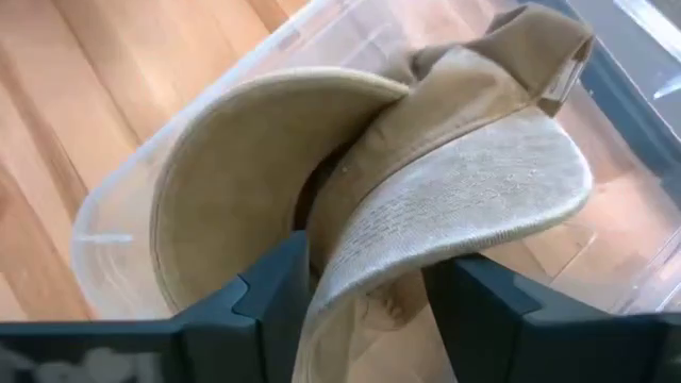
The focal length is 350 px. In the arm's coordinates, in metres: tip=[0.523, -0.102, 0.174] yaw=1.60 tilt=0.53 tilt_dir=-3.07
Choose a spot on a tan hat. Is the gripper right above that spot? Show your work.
Tan hat: pixel (427, 182)
Spot straight below the gripper: (373, 250)
Offset right in the picture ≈ 0.017 m
Offset up in the picture ≈ 0.021 m
Picture right, in the arm's axes = (cos(yaw), sin(yaw)) = (cos(1.60), sin(1.60)) = (-0.029, 1.000)
Picture up, in the arm's axes = (-sin(yaw), cos(yaw)) = (-1.000, -0.029)
Move = offset right · picture right + offset up · picture up = 0.017 · (-0.029, 1.000) + 0.021 · (-1.000, -0.029) = (-0.021, 0.016) m
New position = tip + move = (0.523, -0.102) + (-0.021, 0.016) = (0.502, -0.086) m
Distance to move = √((-0.021)² + 0.016²) = 0.026 m
Lined up (within 0.02 m)? 0.026 ≥ 0.02, so no
